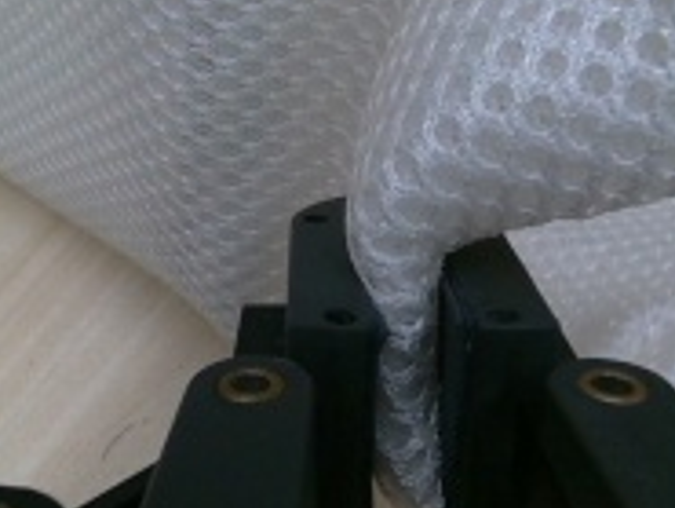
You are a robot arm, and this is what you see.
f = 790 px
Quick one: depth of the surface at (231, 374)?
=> 76 mm.
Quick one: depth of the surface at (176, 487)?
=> 61 mm.
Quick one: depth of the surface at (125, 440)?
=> 163 mm.
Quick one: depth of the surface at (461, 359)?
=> 83 mm.
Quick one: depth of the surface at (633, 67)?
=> 75 mm.
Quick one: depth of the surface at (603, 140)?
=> 79 mm.
